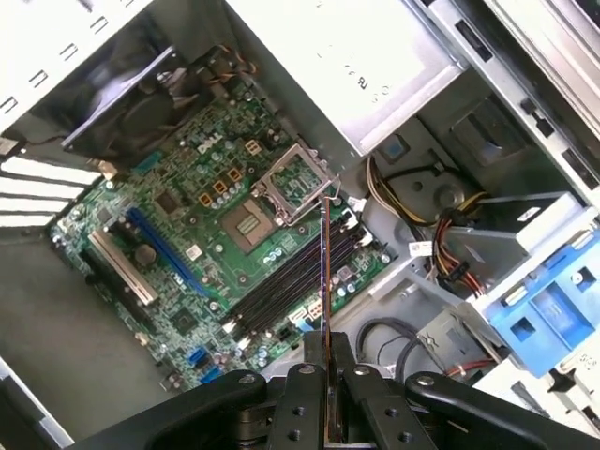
Find the difference in distance from the camera, the surface at (355, 238) versus the surface at (80, 139). Report lengths in centimetres. A rough figure will do. Spell it out. twelve centimetres
Along the viewing direction, how far away is the surface at (144, 277)? Report lengths in centimetres. A rough figure will do. Spell it out. thirty-six centimetres
How far from the camera would you say the surface at (125, 410) is? Report lengths in centimetres. A rough figure will do. Spell it out. thirty centimetres
